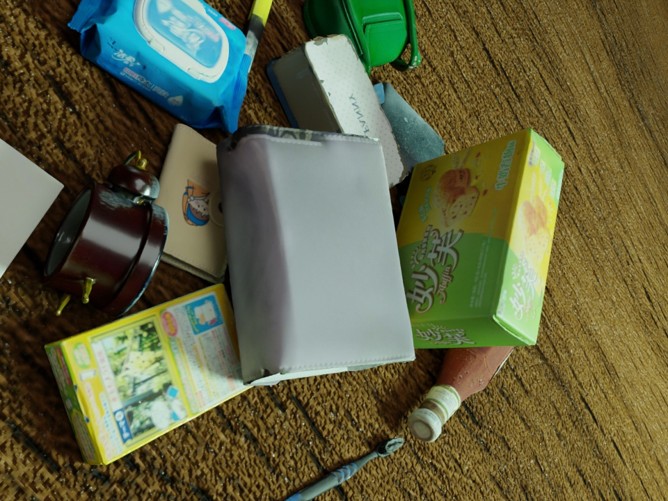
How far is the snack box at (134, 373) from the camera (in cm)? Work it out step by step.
Edges: (63, 402), (237, 339)
True size ≈ 13.5 cm
Apparent size = √((237 - 63)² + (402 - 339)²) = 185 px
Focal length ≈ 640 px
Depth = focal length × true size / apparent size = 640 × 13.5 / 185 = 46.7 cm
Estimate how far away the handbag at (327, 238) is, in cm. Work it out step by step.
Edges: (288, 127), (324, 375)
True size ≈ 20.6 cm
Apparent size = √((324 - 288)² + (375 - 127)²) = 251 px
Depth = focal length × true size / apparent size = 640 × 20.6 / 251 = 52.5 cm
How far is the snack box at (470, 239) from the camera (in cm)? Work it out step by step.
Edges: (481, 143), (479, 347)
True size ≈ 21.1 cm
Apparent size = √((481 - 479)² + (347 - 143)²) = 204 px
Depth = focal length × true size / apparent size = 640 × 21.1 / 204 = 66.2 cm
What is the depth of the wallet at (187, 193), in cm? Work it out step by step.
Edges: (183, 123), (197, 276)
True size ≈ 12.7 cm
Apparent size = √((197 - 183)² + (276 - 123)²) = 154 px
Depth = focal length × true size / apparent size = 640 × 12.7 / 154 = 52.8 cm
